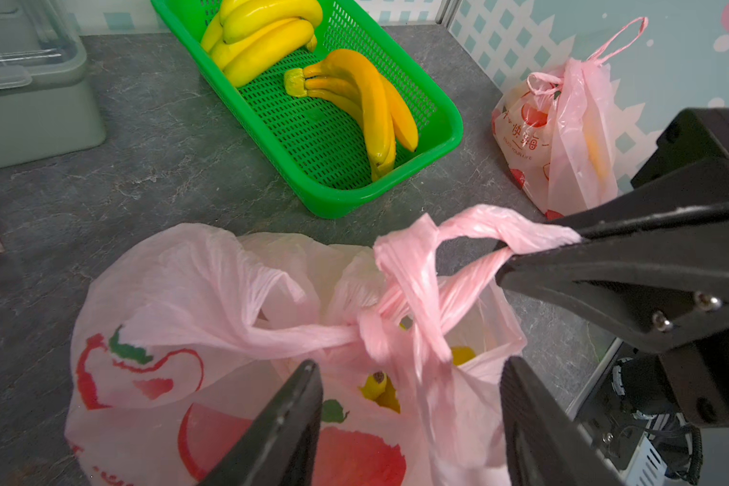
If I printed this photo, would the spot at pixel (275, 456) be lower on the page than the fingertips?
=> yes
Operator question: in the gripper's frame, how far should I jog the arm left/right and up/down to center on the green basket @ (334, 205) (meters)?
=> 0.076 m left and 0.050 m down
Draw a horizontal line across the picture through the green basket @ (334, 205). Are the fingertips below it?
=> yes
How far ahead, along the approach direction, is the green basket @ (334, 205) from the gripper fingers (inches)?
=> ~9.0 in
